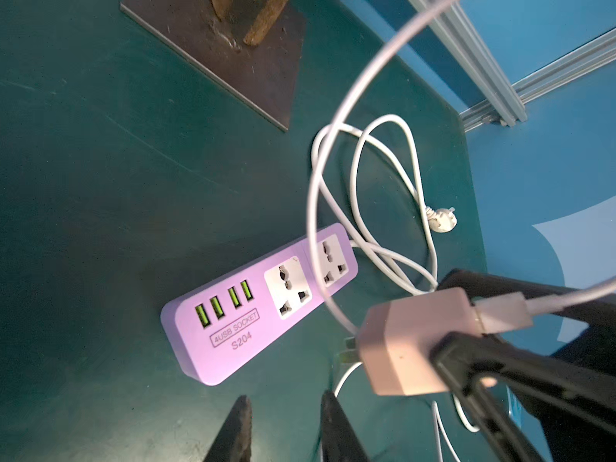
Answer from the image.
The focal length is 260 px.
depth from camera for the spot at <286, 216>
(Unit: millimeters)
229
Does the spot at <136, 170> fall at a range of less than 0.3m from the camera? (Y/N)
Y.
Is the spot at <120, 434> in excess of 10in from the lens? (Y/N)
N.
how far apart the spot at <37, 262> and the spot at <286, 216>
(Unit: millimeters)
163
